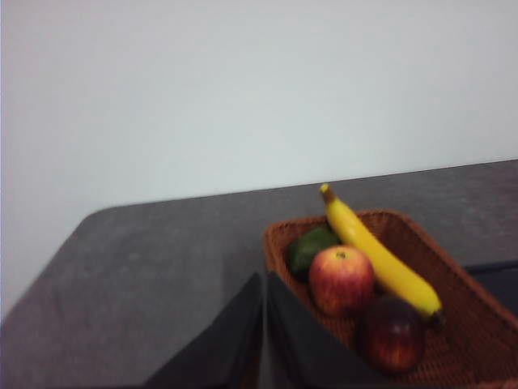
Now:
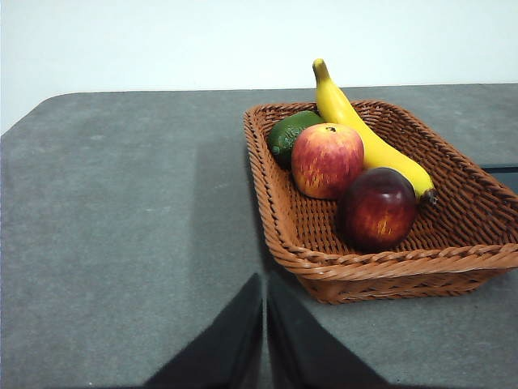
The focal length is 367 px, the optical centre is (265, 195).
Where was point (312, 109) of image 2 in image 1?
[323, 223]
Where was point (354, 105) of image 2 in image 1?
[362, 216]
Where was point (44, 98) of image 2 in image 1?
[85, 215]
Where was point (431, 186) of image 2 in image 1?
[440, 306]
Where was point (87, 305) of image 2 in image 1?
out of view
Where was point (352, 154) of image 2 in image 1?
[362, 278]
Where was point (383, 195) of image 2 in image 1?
[393, 330]
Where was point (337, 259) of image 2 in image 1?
out of view
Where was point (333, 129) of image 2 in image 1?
[342, 255]
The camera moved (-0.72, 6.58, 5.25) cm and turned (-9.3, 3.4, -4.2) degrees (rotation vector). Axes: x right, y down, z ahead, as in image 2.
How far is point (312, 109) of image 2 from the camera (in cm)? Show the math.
Match in image 1: (323, 223)
Lens distortion: small
With the camera's turn undone = (323, 223) rotated by (9.3, -3.4, 4.2) degrees = (301, 167)
Parallax in y = 167 - 109 = 58 px
Pixels from centre = 167 - 195 = -28 px
Depth = (focal length * move down - pixels from centre * move ahead) / parallax = (367 * 6.58 - (-28) * 5.25) / 58 = (2414.86 - (-147)) / 58 = 2561.86 / 58 = 44.2 cm
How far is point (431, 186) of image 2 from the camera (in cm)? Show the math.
Match in image 1: (440, 306)
Lens distortion: small
With the camera's turn undone = (440, 306) rotated by (9.3, -3.4, 4.2) degrees = (402, 252)
Parallax in y = 252 - 186 = 66 px
Pixels from centre = 252 - 195 = 57 px
Depth = (focal length * move down - pixels from centre * move ahead) / parallax = (367 * 6.58 - 57 * 5.25) / 66 = (2414.86 - 299.25) / 66 = 2115.61 / 66 = 32.1 cm
